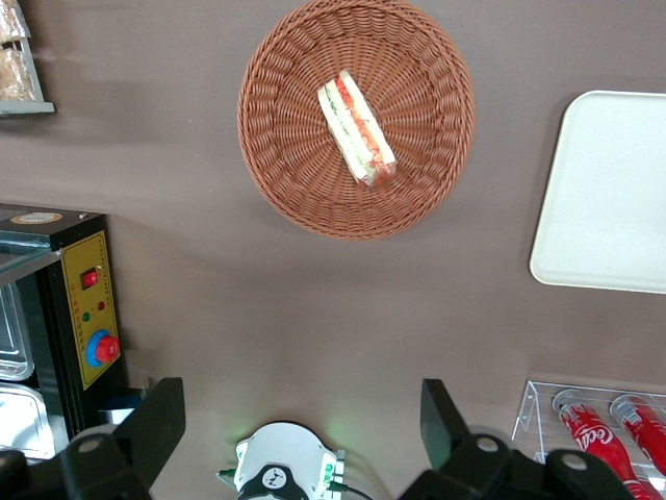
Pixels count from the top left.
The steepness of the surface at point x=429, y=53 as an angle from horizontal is 65 deg.
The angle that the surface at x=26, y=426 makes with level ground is 1 deg.
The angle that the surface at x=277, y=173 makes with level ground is 57 deg.
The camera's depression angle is 70 deg.
